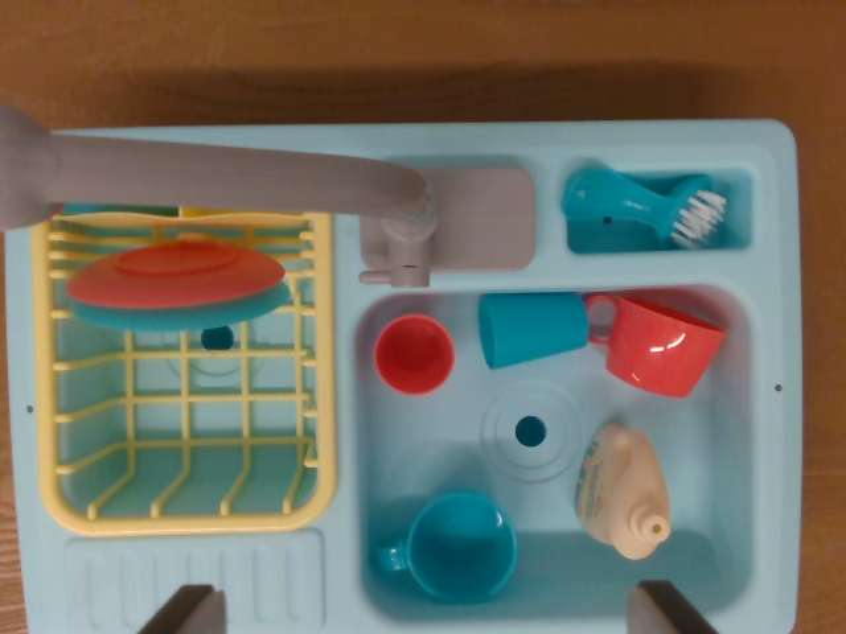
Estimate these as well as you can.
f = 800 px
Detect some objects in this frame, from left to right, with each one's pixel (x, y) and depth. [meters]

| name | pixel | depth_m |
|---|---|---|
| yellow dish rack | [139, 433] | 0.452 |
| red plate | [197, 272] | 0.364 |
| teal plate | [209, 316] | 0.338 |
| red cup | [414, 354] | 0.459 |
| grey toy faucet | [414, 225] | 0.323 |
| teal cup | [461, 548] | 0.458 |
| teal cup | [513, 328] | 0.423 |
| beige soap bottle | [623, 497] | 0.390 |
| red cup | [653, 348] | 0.417 |
| teal scrub brush | [688, 217] | 0.408 |
| light blue toy sink | [730, 452] | 0.433 |

